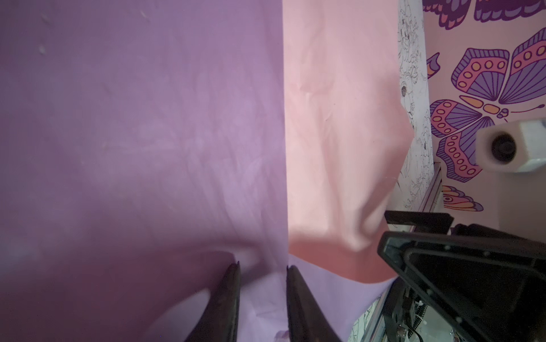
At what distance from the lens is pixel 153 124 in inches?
2.70

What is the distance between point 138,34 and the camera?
65mm

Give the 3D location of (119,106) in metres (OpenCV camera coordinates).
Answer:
(-0.047, -0.019, 0.063)

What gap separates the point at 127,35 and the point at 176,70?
0.054 ft

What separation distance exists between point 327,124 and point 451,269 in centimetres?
10.6

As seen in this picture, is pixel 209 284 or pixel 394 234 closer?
pixel 209 284

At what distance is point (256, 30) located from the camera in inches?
3.44

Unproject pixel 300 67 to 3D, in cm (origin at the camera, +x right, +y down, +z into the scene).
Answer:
(2.1, -5.0, 10.4)

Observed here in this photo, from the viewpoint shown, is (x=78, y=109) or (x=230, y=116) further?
(x=230, y=116)

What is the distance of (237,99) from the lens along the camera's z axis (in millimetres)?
85

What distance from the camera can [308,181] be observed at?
0.377 ft

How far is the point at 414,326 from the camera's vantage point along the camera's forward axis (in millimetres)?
263

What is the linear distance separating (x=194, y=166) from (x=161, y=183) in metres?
0.013

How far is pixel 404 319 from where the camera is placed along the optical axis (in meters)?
0.243

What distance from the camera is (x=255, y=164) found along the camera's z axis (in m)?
0.094

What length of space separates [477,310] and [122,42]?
19.9 centimetres

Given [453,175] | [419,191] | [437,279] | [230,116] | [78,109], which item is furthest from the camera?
[453,175]
